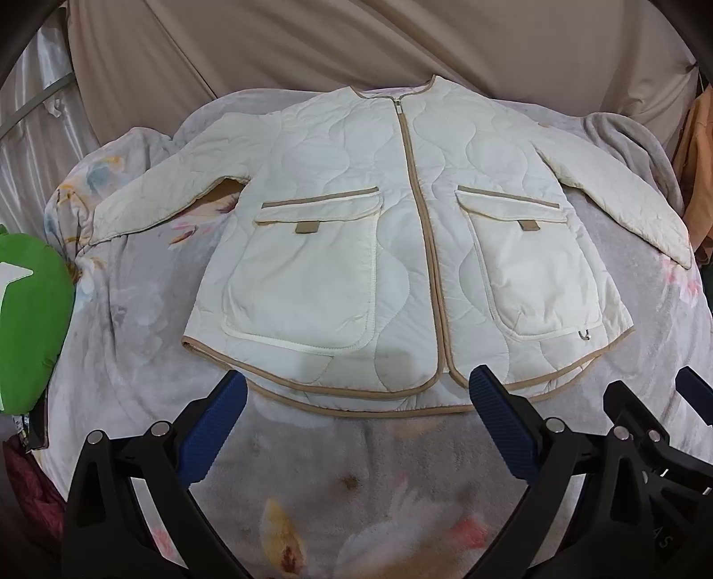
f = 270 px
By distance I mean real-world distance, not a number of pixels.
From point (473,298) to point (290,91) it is 22.1 inches.
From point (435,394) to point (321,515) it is 5.7 inches.
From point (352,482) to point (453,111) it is 21.3 inches.
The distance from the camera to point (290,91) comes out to 18.7 inches.
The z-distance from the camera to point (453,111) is 15.2 inches.
